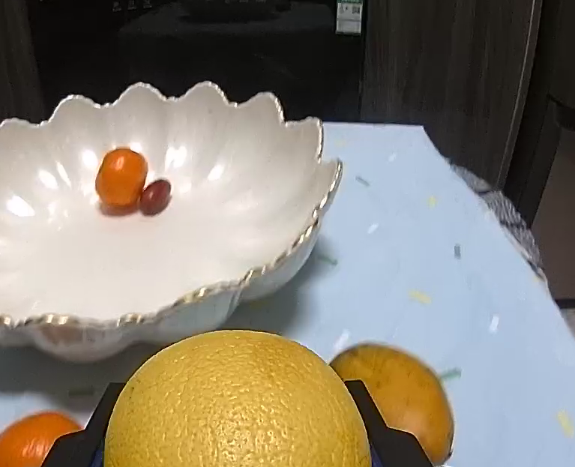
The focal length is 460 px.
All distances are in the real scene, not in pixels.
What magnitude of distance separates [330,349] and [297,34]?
0.633m

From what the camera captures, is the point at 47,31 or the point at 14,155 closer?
the point at 14,155

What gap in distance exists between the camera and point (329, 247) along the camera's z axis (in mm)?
317

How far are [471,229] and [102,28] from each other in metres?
0.684

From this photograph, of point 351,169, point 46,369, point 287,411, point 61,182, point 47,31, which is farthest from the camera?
point 47,31

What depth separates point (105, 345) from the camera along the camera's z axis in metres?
0.185

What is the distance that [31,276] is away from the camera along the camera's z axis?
0.268 metres

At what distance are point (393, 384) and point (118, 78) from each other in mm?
756

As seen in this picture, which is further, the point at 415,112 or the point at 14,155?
the point at 415,112

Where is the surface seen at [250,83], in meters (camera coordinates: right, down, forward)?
(-0.061, -0.264, 0.782)

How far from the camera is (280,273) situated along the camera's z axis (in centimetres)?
22.0

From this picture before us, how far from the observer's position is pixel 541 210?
802 mm

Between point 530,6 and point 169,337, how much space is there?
845 mm

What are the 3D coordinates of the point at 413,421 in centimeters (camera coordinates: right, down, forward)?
(5.2, 7.4, 16.9)

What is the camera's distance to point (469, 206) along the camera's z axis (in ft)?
1.167

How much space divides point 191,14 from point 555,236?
2.646 ft

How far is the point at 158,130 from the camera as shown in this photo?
0.388 meters

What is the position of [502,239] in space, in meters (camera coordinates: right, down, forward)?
(0.161, 0.002, 0.319)

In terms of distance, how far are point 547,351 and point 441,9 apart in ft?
2.180

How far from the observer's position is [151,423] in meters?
0.072

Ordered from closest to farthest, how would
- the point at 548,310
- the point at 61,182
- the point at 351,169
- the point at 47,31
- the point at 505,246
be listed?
the point at 548,310, the point at 505,246, the point at 61,182, the point at 351,169, the point at 47,31

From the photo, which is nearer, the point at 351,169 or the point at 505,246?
the point at 505,246

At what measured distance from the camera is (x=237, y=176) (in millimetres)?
360
